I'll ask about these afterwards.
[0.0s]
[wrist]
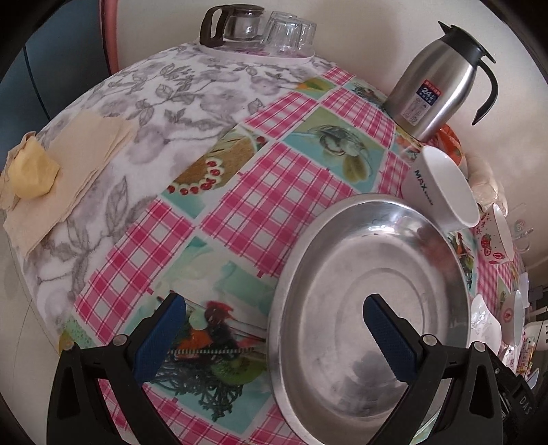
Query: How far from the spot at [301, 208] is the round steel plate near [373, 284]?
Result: about 0.10 m
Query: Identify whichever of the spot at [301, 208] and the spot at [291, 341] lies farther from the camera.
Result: the spot at [301, 208]
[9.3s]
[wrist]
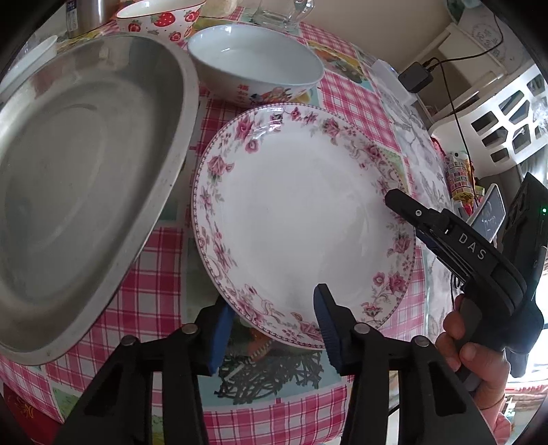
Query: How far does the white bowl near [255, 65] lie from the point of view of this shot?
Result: about 0.15 m
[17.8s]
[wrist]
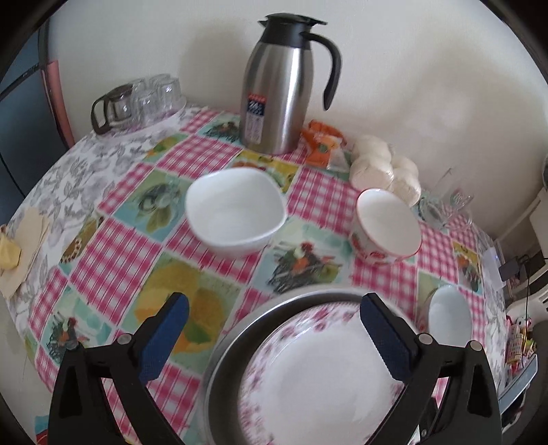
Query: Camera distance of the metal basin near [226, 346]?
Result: about 0.15 m
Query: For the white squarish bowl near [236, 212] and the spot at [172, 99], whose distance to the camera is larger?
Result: the spot at [172, 99]
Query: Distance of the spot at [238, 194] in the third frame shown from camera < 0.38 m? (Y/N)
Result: Y
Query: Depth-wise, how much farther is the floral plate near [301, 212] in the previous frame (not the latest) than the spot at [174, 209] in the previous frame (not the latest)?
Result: about 0.03 m
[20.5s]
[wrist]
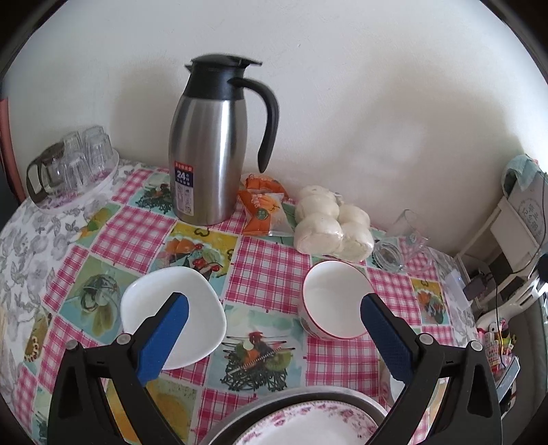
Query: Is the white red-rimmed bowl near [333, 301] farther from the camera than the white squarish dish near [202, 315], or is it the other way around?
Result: the white red-rimmed bowl
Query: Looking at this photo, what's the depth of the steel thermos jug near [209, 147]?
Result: about 0.27 m
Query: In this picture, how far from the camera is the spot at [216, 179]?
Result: about 0.31 m
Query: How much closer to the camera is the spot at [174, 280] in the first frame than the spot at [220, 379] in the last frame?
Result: 0.07 m
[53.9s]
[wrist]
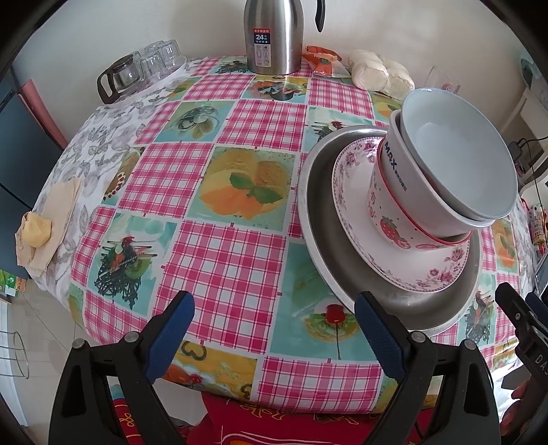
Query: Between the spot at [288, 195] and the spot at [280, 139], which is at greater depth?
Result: the spot at [280, 139]
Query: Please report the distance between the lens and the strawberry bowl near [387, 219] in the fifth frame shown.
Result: about 0.15 m
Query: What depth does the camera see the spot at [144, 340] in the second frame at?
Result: about 0.10 m
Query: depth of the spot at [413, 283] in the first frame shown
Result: about 0.18 m
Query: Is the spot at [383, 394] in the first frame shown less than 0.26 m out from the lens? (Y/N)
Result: Y
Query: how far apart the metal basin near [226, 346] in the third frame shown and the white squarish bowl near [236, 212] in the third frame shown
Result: about 0.19 m
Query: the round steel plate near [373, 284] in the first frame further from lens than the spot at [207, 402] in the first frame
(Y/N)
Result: Y
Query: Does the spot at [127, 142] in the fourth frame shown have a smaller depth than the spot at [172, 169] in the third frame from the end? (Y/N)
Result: N
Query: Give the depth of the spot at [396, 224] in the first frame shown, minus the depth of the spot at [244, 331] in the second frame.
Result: 0.06 m
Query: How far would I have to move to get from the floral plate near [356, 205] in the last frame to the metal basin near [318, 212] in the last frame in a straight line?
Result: about 0.05 m
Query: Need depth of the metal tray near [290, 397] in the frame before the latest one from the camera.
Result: about 0.16 m
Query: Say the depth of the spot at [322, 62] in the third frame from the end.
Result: about 0.34 m
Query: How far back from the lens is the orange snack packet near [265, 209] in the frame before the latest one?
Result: about 0.36 m
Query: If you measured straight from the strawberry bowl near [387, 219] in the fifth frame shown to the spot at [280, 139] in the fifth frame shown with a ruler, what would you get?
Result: about 0.20 m
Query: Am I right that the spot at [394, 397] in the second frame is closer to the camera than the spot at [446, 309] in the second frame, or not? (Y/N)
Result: Y
